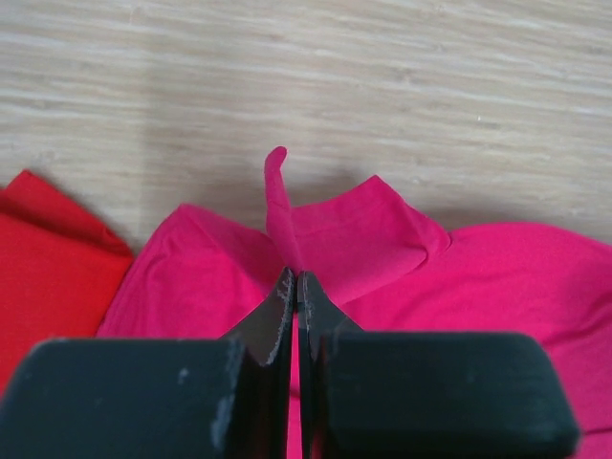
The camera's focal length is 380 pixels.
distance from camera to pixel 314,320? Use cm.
It's 9.2 centimetres away.

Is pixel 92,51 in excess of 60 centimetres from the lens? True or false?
False

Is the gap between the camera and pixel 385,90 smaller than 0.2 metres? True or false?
False

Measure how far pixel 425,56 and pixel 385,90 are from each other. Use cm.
That's roughly 4.2 centimetres.

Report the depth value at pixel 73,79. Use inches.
9.8 inches, roughly.

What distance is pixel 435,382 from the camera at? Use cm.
I'd estimate 3.2 centimetres.

